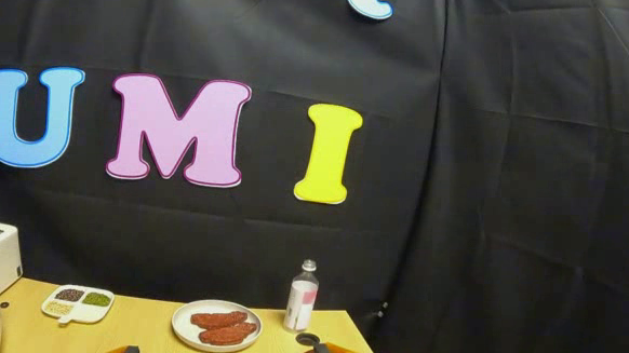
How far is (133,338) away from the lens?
562mm

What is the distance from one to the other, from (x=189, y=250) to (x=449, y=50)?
3.580 feet

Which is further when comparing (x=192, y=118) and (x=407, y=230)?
(x=407, y=230)

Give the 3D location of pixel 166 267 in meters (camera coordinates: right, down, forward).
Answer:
(-0.391, 0.281, 0.848)

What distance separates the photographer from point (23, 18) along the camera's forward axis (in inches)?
25.17

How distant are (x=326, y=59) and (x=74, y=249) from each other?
3.052 ft

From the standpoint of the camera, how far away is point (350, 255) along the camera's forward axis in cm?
100.6

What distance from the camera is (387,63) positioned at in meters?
0.99

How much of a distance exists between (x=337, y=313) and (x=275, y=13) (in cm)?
92.5

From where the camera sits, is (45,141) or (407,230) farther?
(407,230)

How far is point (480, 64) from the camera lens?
36.96 inches

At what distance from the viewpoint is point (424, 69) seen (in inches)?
40.42

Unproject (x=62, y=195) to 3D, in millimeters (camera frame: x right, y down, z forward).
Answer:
(-663, 52, 744)

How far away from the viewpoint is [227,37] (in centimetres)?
83.5

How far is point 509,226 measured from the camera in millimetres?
786

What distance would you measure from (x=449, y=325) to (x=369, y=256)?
34.8 cm

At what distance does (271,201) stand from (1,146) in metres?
0.79

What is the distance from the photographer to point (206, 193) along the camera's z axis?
2.832ft

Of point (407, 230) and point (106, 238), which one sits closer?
point (106, 238)

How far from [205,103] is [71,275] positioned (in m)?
0.68

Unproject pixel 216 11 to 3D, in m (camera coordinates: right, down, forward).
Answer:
(-0.234, -0.515, 0.818)
